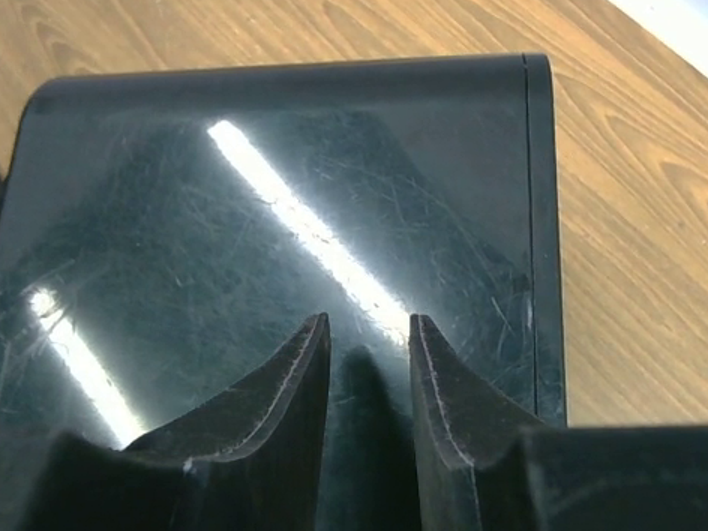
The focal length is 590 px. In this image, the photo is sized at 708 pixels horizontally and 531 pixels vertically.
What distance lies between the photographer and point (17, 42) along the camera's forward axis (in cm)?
47.6

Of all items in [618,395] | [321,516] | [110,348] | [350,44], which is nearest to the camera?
[321,516]

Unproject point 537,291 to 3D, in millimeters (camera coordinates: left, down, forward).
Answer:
(-50, 7, 158)

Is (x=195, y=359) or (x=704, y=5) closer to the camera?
(x=195, y=359)

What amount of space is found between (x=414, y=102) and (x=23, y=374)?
0.144 metres

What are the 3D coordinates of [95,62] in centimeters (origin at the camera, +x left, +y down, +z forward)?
(19.7, -15.5, 45.5)

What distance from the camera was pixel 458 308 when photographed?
0.161 m

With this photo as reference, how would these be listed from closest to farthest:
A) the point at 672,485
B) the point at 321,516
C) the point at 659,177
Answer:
the point at 672,485 → the point at 321,516 → the point at 659,177

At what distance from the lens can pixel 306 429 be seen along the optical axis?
0.358 feet

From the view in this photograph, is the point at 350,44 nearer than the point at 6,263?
No

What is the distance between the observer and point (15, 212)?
0.658ft

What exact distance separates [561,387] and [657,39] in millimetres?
322

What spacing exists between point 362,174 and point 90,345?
96 millimetres

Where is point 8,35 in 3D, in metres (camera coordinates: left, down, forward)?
(0.275, -0.184, 0.479)

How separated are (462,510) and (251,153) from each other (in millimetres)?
153

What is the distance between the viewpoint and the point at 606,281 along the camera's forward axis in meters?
0.341

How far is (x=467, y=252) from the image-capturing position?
6.49 inches

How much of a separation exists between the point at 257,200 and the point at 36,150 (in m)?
0.083

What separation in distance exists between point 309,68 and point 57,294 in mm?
108

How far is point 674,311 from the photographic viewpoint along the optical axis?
32.9cm

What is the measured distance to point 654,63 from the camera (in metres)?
0.368

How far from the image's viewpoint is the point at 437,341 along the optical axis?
0.402 feet

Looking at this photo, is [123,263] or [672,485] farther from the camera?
[123,263]
